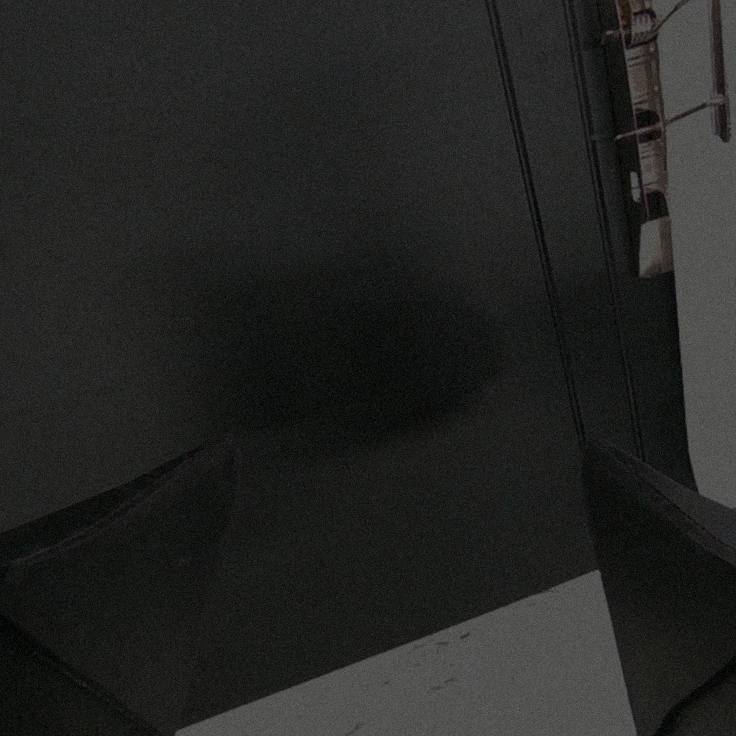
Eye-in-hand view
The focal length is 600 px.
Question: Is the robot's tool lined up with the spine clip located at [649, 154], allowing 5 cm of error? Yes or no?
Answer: no

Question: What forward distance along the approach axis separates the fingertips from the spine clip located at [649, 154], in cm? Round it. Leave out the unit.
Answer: 7

